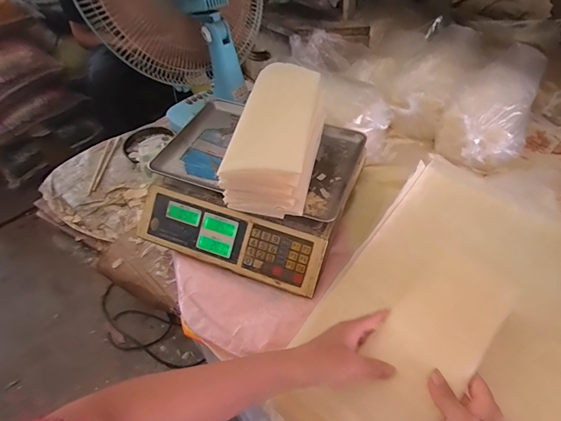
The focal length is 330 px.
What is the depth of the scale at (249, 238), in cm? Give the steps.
Endpoints: (148, 162), (333, 229)
Physical span ≈ 36.6 cm
Span in the image = √((333 - 148)² + (229 - 162)²) = 197 px
Distance from the camera = focal length × physical span / span in the image = 330 × 36.6 / 197 = 61.3 cm
